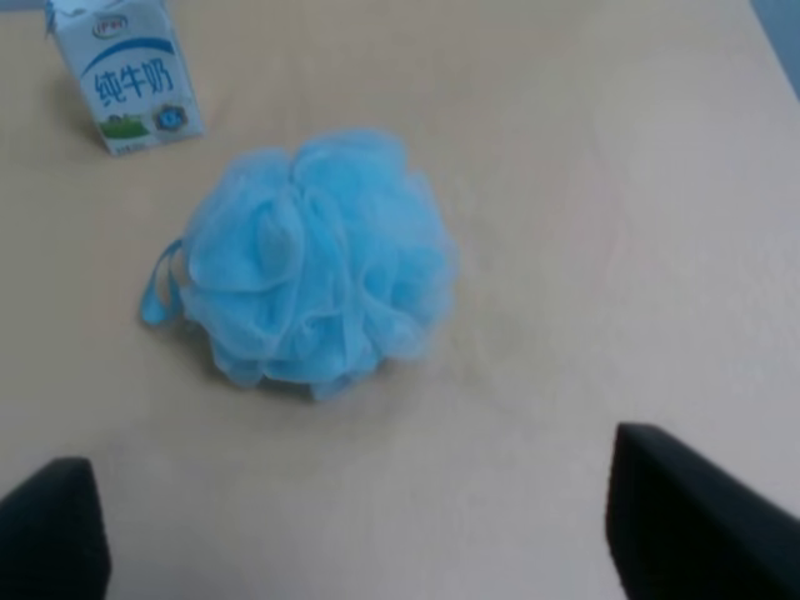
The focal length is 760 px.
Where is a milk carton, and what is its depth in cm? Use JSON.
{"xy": [120, 50], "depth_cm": 44.8}
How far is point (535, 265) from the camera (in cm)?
45.4
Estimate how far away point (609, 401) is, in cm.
40.8
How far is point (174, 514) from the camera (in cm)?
38.0
